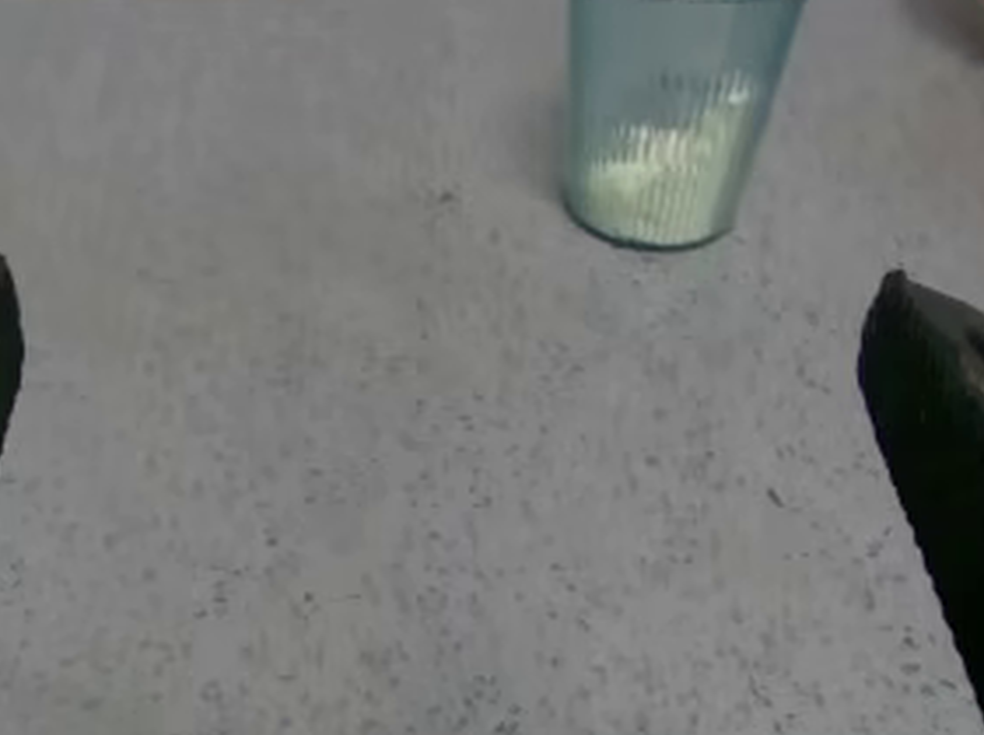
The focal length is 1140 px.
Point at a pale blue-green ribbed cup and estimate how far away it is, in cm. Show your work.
Location: (660, 159)
Opposite edges: (569, 72), (776, 82)
Apparent size = sqrt((776 - 569)**2 + (82 - 72)**2) = 207 px
Real size ~ 7.3 cm
Distance from the camera = focal length * real size / apparent size = 1140 * 7.3 / 207 = 40.2 cm
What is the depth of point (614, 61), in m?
0.401
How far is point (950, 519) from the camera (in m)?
0.105
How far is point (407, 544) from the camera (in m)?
0.344
